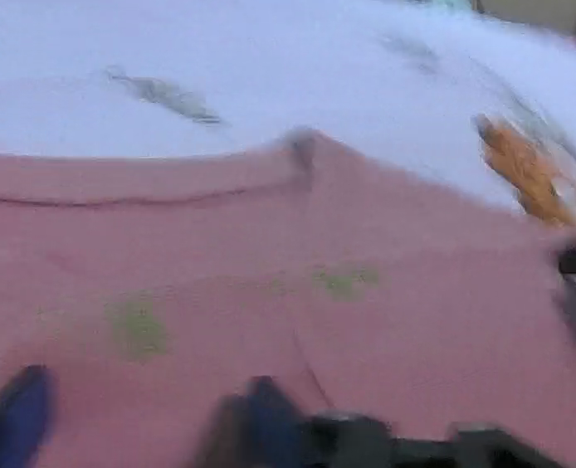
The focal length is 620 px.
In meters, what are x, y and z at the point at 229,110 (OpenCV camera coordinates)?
(-0.027, -0.060, 0.297)

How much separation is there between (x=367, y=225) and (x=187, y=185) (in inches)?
2.90

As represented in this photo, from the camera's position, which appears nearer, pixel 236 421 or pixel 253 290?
pixel 236 421

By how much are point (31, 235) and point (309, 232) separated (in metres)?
0.103

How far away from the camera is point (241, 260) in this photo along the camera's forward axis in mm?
214

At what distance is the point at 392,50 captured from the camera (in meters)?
0.453

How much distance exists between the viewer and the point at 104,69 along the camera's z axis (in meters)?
0.282

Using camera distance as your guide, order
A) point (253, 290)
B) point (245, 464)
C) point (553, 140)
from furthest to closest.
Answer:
point (553, 140) → point (253, 290) → point (245, 464)

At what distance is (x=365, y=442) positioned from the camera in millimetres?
99

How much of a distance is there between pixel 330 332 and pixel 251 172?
0.089 meters

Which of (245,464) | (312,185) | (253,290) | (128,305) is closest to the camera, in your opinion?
(245,464)

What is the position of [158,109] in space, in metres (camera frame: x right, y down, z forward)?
(-0.058, -0.057, 0.274)

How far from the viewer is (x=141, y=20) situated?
0.336m

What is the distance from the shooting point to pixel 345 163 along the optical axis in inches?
10.93

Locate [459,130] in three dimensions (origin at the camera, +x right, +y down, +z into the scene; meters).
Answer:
(0.116, -0.067, 0.397)

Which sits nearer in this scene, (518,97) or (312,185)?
(312,185)

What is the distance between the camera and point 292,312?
19.6 cm

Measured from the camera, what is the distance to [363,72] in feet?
1.305

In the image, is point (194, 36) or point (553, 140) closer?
point (194, 36)

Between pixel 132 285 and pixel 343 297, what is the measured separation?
0.235 ft

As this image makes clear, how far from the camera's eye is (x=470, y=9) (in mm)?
1442

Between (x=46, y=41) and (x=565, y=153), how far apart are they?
0.392 m
